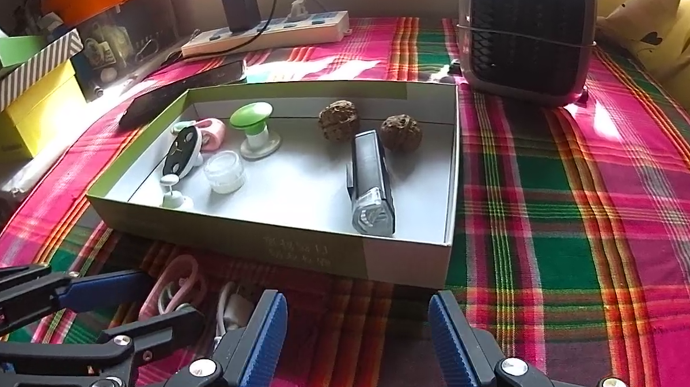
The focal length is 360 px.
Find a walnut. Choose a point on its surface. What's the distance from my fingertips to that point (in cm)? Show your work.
Where the fingertips would meet: at (357, 307), depth: about 12.9 cm
Walnut: at (339, 121), depth: about 24.0 cm
Ahead = object depth - fingertip depth = 24.0 - 12.9 = 11.1 cm
Right of the fingertips: about -1.2 cm
Down from the fingertips: about -9.8 cm
Total distance = sqrt(ahead^2 + right^2 + down^2) = sqrt(11.1^2 + (-1.2)^2 + (-9.8)^2) = 14.9 cm
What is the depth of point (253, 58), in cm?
43.3
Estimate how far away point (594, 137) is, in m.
0.240
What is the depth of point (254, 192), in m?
0.231
